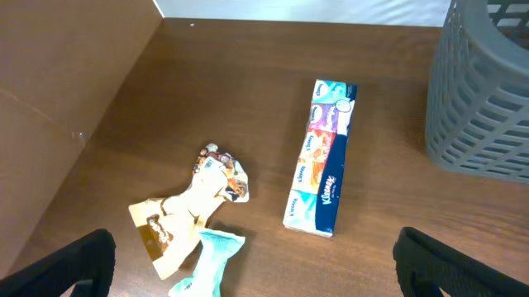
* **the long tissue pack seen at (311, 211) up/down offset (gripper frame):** 0.183m down.
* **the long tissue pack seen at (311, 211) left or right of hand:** Right.
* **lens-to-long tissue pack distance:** 0.394m.
